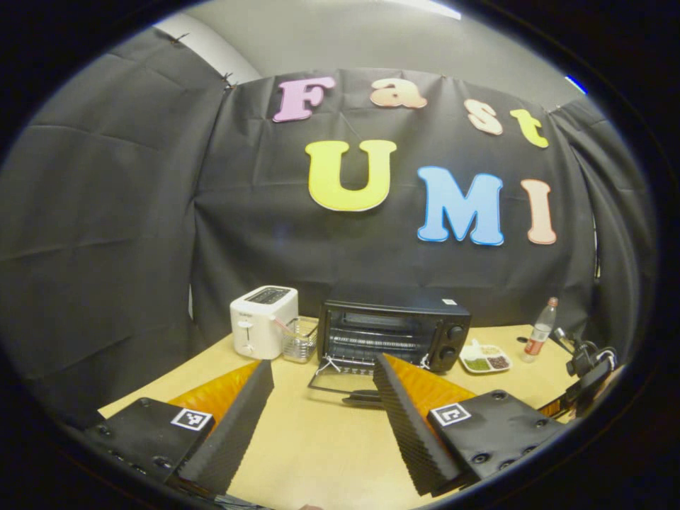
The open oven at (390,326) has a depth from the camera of 65.2 cm.
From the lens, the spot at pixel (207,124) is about 76.3 cm away.
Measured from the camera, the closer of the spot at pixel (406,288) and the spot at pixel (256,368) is the spot at pixel (256,368).
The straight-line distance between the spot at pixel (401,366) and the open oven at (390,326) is 56.7 cm.
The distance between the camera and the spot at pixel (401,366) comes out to 12.3 cm.
